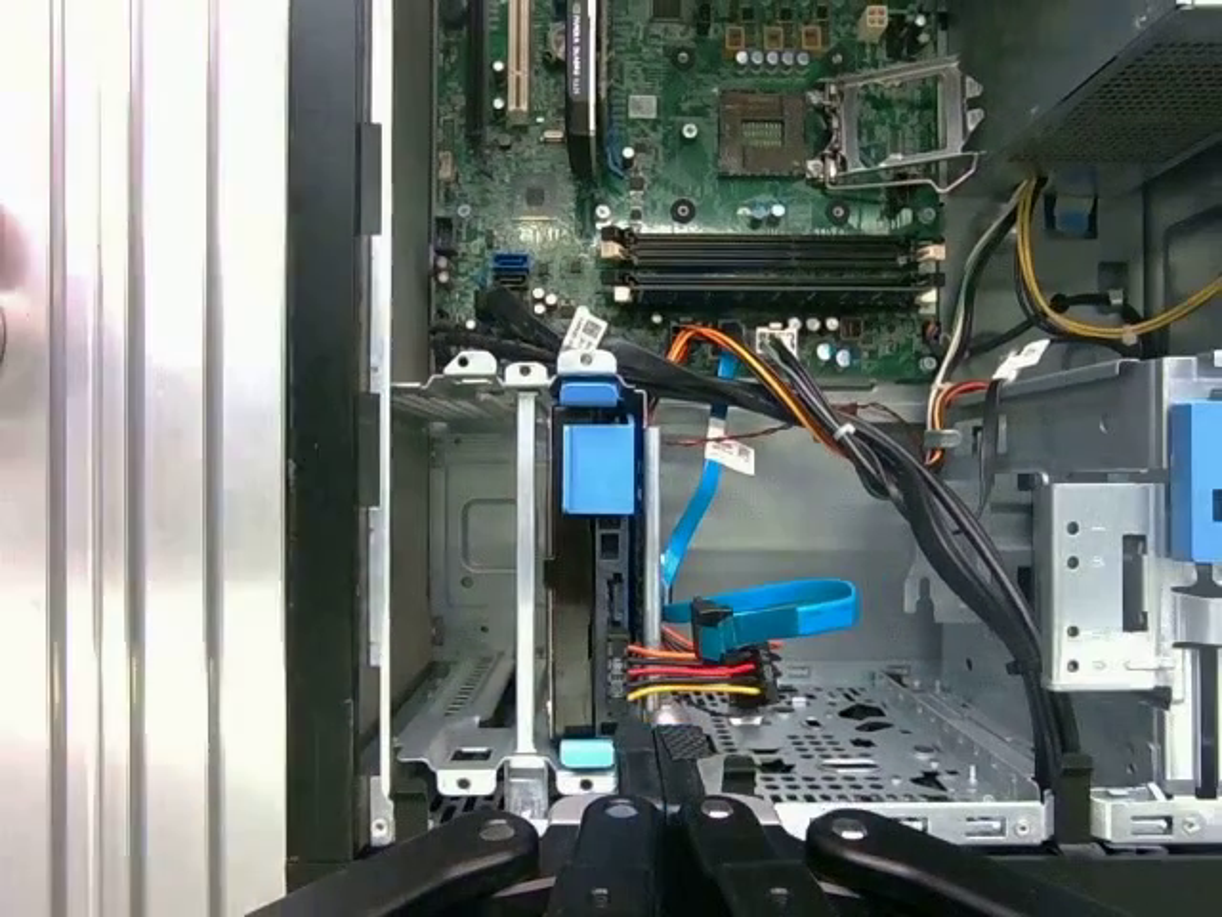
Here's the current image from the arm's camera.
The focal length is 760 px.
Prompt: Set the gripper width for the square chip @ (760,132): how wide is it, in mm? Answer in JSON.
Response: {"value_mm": 41}

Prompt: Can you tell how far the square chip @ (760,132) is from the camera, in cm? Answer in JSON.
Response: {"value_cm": 36.4}

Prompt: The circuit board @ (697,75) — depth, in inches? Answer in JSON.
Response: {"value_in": 14.4}

